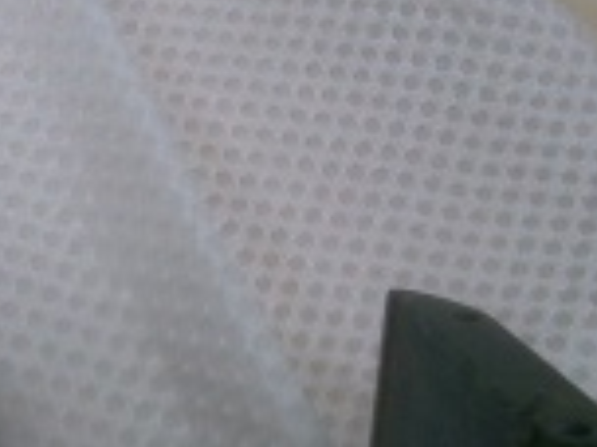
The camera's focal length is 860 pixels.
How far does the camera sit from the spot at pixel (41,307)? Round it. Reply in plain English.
About 11 cm from the camera.
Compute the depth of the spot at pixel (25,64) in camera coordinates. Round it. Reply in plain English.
That's 13 cm.
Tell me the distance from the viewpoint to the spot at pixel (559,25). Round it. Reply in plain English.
Around 16 cm.
